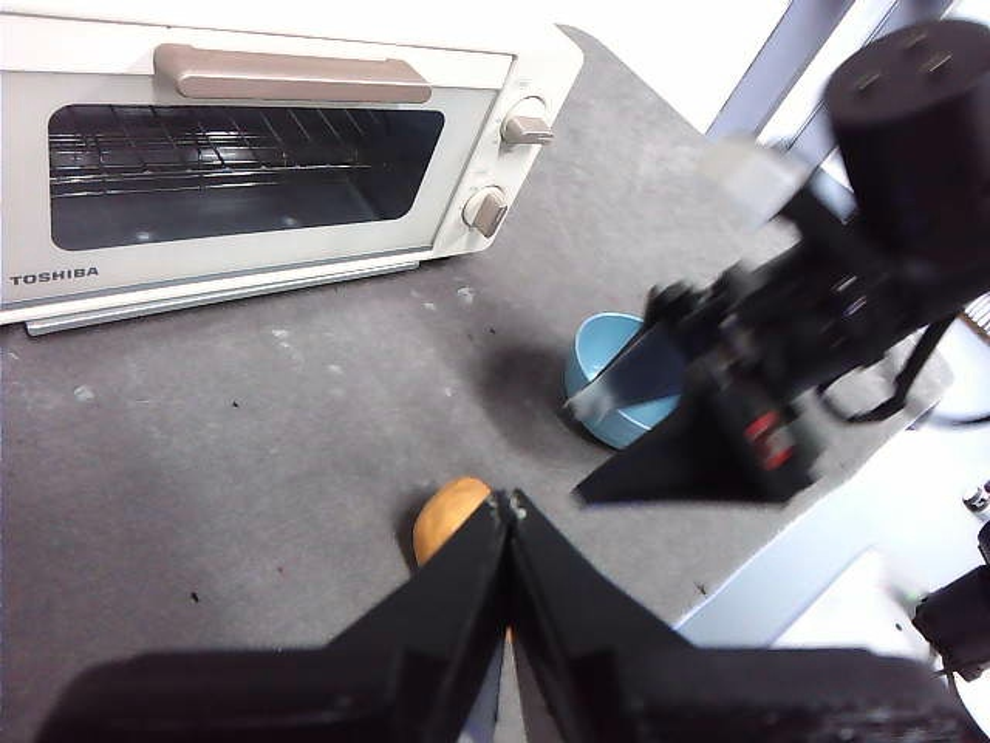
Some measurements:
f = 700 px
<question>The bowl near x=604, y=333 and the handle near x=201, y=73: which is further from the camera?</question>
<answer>The bowl</answer>
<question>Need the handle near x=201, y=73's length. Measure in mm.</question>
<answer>About 133 mm</answer>
